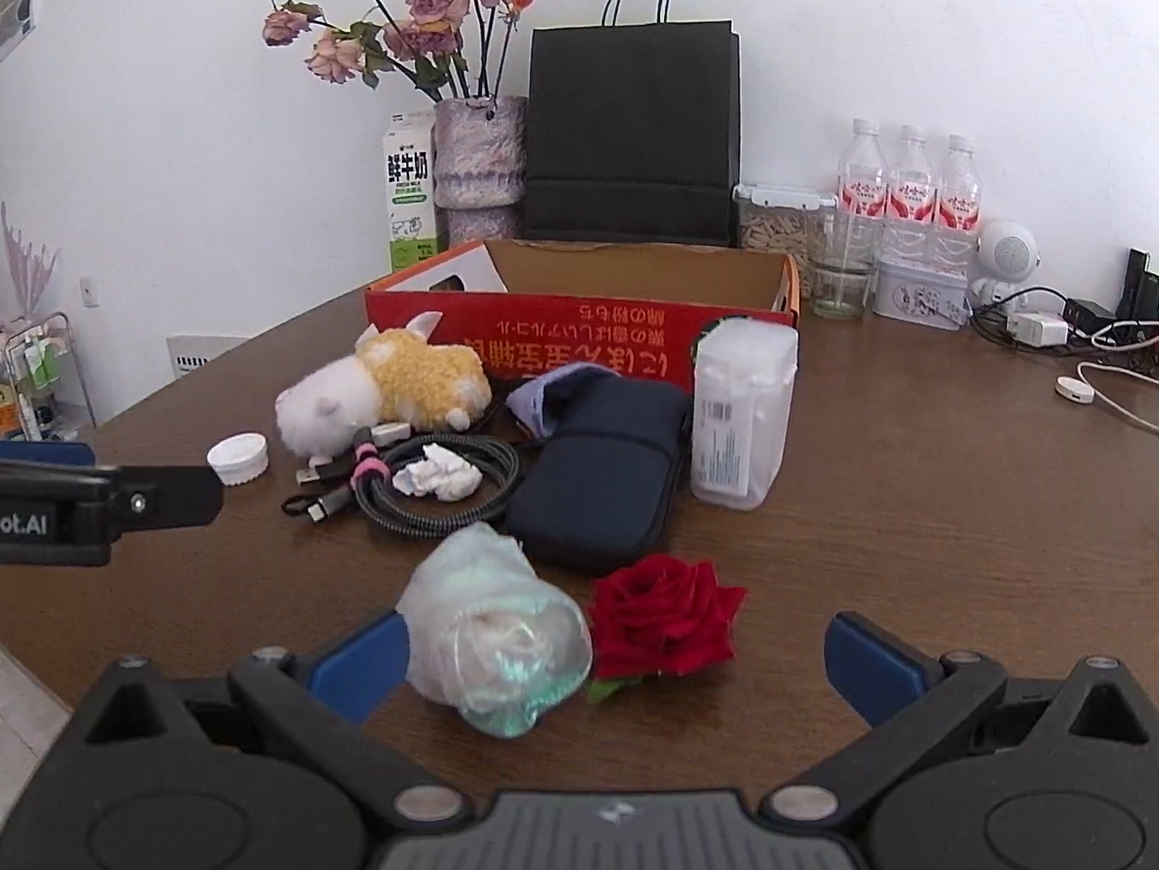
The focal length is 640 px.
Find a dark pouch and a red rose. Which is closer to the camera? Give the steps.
Dark pouch: at (606, 463), depth ≈ 30.4 cm
Red rose: at (666, 613), depth ≈ 21.4 cm
Compare the depths: 21.4 < 30.4
Closer to the camera: red rose
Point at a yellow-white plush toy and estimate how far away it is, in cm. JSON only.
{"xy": [378, 384], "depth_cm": 37.4}
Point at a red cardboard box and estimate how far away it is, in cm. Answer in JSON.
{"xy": [582, 328], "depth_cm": 43.6}
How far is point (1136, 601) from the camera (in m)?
0.248
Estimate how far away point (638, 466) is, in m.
0.304
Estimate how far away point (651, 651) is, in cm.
21.4
